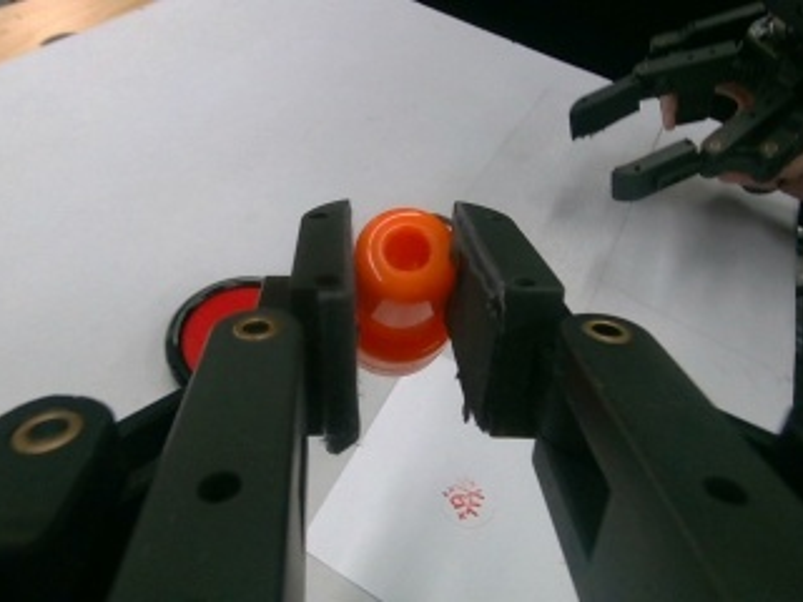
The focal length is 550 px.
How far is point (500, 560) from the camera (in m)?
0.202
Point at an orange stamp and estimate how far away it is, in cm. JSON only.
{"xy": [405, 289], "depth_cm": 10.0}
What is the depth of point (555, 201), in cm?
34.6
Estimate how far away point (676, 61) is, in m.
0.298
